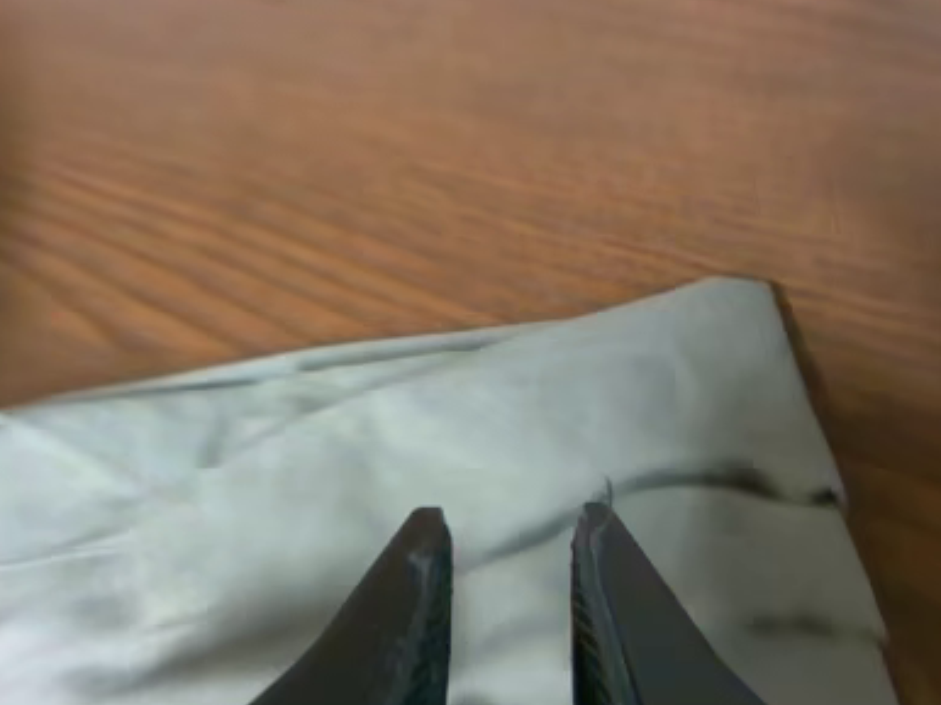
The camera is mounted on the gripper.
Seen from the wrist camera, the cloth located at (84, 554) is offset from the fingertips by 13.8cm to the left.
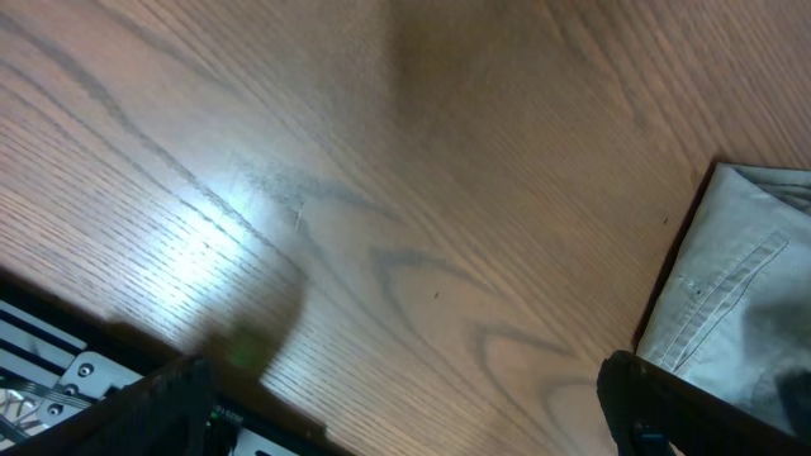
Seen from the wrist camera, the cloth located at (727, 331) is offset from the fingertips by 27.8cm to the right.
